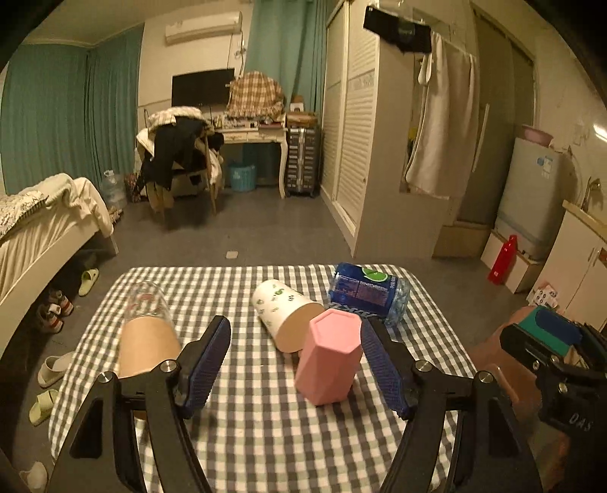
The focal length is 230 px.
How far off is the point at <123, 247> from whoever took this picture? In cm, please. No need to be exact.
About 141 centimetres
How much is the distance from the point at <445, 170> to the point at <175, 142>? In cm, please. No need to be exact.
About 165 centimetres
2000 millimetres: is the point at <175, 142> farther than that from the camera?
No
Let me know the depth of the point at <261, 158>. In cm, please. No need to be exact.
About 240 centimetres
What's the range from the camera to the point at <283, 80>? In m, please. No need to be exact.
About 1.98 metres
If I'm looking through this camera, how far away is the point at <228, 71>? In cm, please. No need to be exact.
About 184 centimetres
